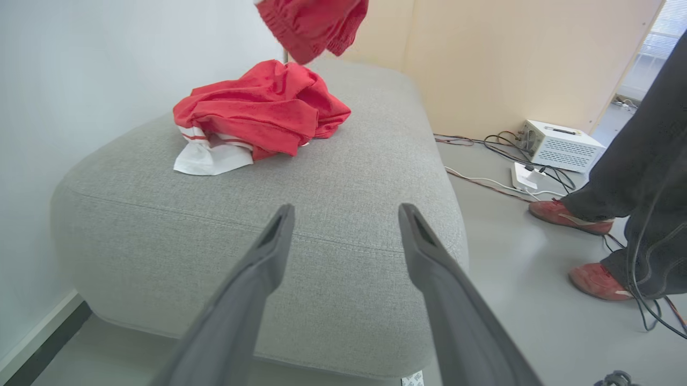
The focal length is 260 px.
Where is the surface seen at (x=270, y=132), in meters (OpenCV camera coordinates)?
(-0.086, -0.086, 0.308)

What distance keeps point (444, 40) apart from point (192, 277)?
1343mm

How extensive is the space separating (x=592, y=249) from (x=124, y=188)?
117.5 cm

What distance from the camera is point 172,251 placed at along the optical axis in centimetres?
28.9

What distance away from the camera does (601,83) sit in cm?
117.6

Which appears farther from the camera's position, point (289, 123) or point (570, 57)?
point (570, 57)

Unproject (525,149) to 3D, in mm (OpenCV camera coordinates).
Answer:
(916, -281, 1299)

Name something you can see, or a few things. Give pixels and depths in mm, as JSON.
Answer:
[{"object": "seat", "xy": [322, 176], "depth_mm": 336}]

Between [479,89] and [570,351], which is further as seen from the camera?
[479,89]

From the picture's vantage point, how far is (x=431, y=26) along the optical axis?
44.26 inches

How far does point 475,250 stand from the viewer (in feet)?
2.455

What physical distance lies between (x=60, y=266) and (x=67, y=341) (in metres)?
0.222

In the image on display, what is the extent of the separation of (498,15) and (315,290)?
1.387 metres

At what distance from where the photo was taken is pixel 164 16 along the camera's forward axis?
0.531 metres

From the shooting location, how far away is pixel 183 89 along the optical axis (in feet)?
2.089

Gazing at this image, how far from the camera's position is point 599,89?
1.195 metres

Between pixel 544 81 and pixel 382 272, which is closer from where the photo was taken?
pixel 382 272

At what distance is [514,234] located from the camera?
827mm
